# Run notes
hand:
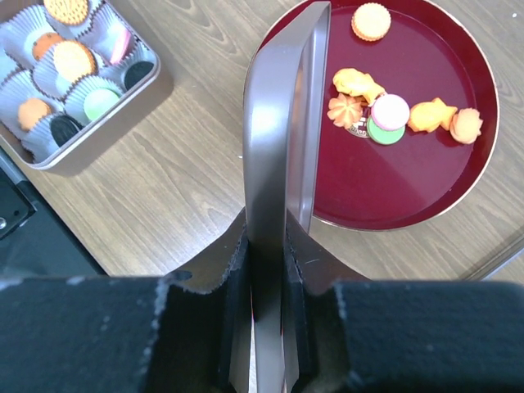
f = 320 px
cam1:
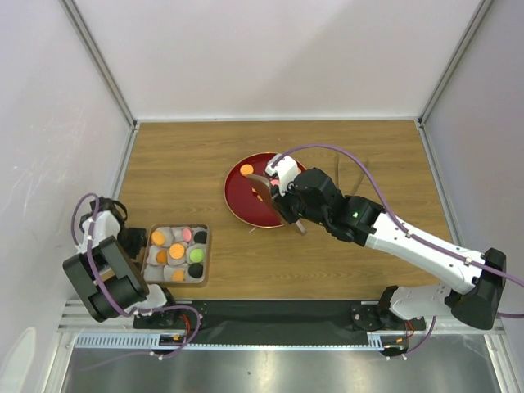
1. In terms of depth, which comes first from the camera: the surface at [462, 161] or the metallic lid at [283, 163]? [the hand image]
The metallic lid at [283, 163].
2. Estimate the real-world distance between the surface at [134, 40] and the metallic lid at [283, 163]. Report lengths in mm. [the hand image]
395 millimetres.
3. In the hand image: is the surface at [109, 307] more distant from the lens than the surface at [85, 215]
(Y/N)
N.
